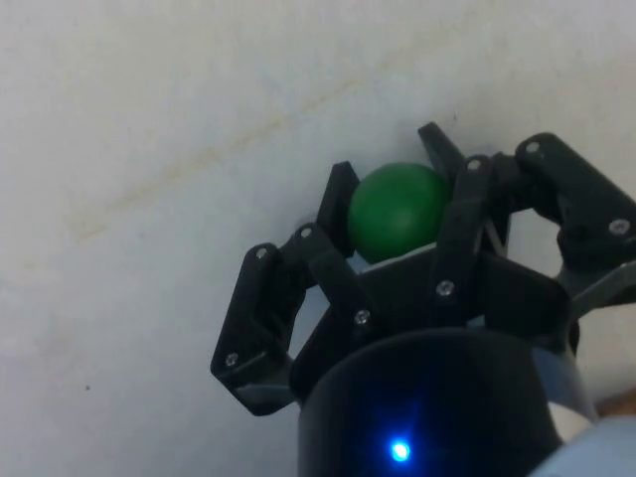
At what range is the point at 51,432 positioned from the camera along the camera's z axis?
0.410 meters

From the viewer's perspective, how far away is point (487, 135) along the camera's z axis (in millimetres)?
264

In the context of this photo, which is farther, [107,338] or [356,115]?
[107,338]

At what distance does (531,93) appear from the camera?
253 mm

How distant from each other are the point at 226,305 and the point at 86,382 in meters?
0.117

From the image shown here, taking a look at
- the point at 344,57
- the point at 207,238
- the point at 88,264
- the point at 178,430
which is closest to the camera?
the point at 344,57

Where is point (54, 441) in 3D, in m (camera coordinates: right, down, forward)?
(-0.180, 0.131, 0.414)

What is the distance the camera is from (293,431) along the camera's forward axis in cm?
37.2

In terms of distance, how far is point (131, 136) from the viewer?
0.967 ft

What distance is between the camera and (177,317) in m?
0.344

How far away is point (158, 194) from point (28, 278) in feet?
0.344

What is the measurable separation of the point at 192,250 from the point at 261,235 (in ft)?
0.134

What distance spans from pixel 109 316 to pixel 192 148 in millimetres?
123

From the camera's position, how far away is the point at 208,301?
0.335 metres

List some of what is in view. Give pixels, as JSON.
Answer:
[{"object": "ball", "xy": [397, 211]}]

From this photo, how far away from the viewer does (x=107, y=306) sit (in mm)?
349

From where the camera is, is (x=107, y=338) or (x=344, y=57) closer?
(x=344, y=57)

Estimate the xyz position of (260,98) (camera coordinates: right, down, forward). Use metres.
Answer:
(-0.027, -0.068, 0.274)
